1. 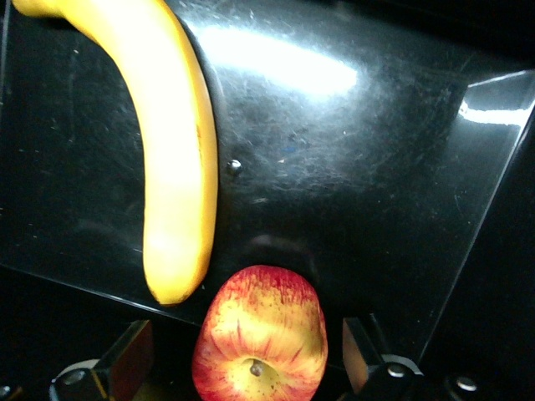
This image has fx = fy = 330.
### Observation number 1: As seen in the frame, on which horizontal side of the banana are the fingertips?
Right.

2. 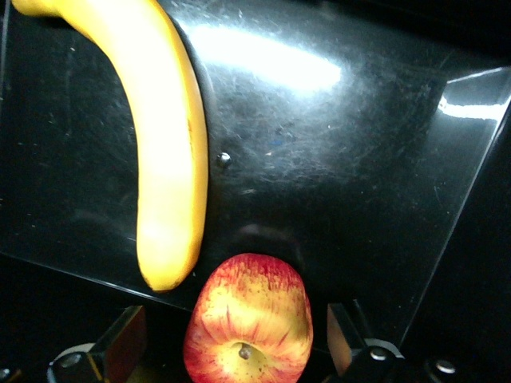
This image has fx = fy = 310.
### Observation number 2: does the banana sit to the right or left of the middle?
Left.

